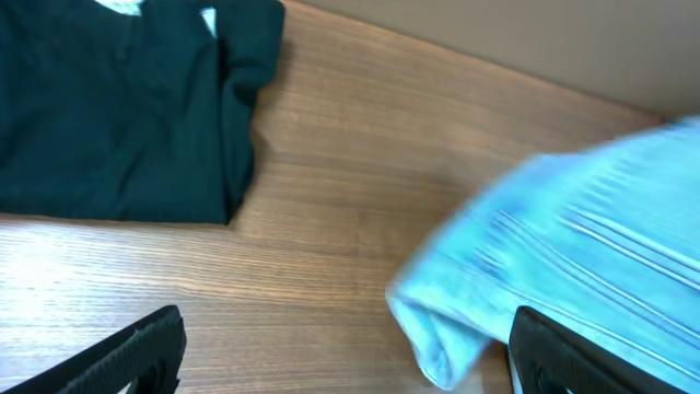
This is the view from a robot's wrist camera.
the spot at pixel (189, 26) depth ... 12 in
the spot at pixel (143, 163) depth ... 11 in
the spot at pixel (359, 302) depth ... 14 in
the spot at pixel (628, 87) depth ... 24 in
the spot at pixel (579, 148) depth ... 22 in
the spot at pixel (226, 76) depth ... 13 in
